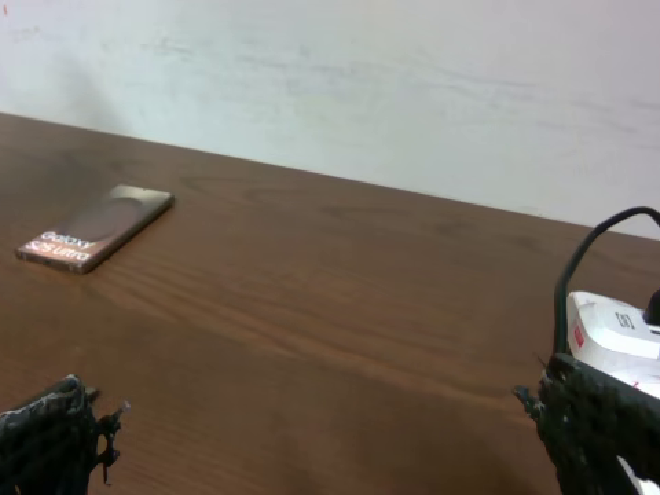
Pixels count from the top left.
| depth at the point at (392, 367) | 0.335 meters. |
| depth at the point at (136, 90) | 0.648 meters. |
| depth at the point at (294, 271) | 0.426 meters. |
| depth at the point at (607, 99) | 0.503 meters. |
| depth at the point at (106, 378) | 0.293 meters. |
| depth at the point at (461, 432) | 0.293 meters. |
